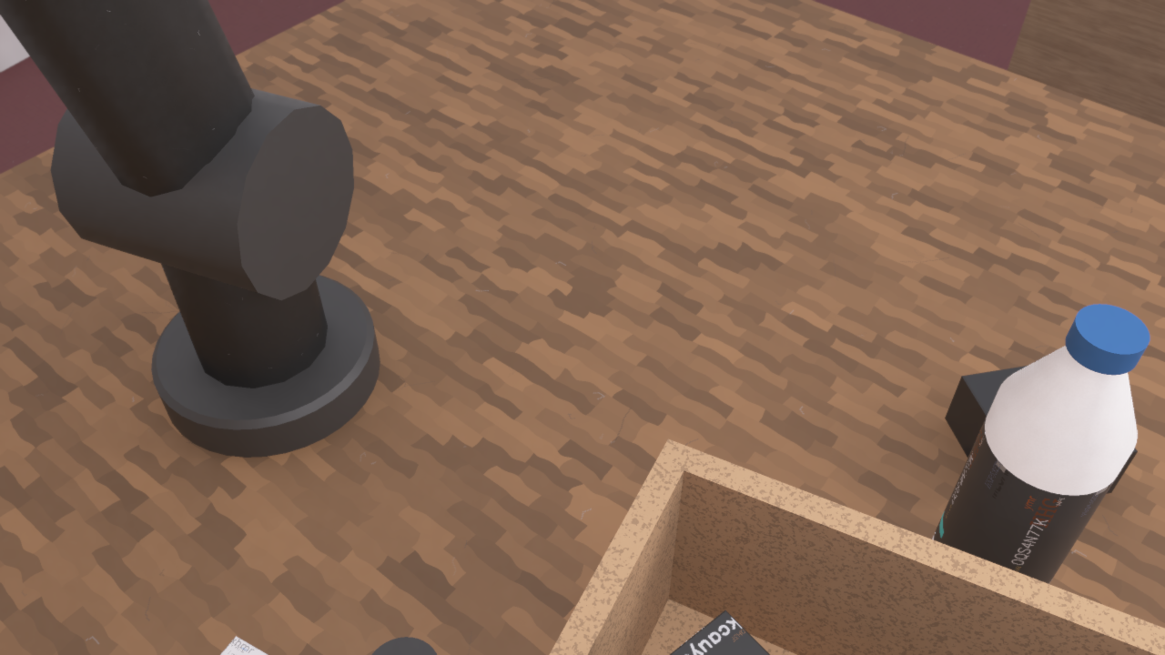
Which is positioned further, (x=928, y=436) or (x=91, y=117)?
(x=928, y=436)

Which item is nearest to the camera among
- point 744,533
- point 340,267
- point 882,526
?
point 882,526

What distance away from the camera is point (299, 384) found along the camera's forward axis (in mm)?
624

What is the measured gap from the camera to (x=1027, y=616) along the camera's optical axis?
1.415 ft

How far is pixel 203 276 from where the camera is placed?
0.538 m

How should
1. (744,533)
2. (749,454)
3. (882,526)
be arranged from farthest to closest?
(749,454) > (744,533) > (882,526)

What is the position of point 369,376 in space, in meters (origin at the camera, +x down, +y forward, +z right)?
(0.031, 0.651, -0.135)

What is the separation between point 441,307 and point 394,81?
298 millimetres

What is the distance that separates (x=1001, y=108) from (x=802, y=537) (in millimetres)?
578

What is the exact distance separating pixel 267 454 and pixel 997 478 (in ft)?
1.352

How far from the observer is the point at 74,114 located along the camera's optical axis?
47.0 centimetres

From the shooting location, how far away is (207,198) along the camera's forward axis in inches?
19.69

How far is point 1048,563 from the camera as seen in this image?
515mm

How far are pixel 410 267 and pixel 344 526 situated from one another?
222 mm

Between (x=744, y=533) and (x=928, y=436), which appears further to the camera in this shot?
(x=928, y=436)

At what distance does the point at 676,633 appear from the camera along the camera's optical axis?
0.543 meters

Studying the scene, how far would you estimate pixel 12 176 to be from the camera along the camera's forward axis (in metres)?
0.824

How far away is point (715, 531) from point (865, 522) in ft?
0.243

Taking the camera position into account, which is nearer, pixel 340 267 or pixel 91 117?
pixel 91 117

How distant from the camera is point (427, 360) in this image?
0.685m

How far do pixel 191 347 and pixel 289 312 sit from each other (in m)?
0.092

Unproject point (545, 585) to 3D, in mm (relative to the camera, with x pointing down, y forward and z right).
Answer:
(143, 568, -20)

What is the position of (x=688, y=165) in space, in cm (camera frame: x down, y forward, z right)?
(-13.2, 83.6, 8.6)
